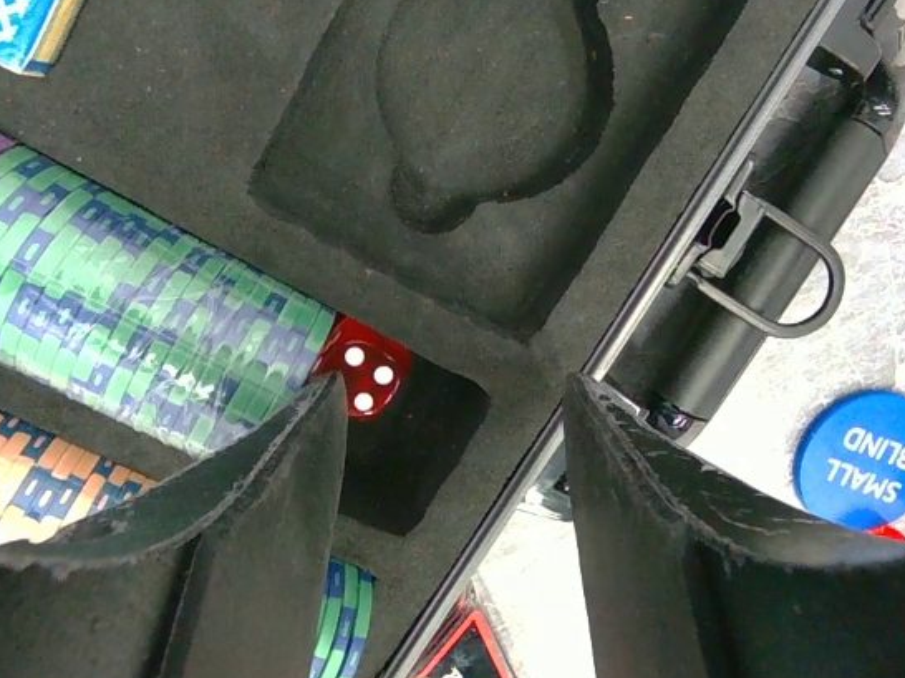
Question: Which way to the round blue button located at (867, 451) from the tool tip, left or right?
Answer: right

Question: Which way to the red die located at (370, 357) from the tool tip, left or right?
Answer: left

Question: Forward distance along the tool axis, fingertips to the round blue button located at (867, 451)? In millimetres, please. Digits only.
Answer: 26

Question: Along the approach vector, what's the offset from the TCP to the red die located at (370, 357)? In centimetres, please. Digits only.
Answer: 0.9

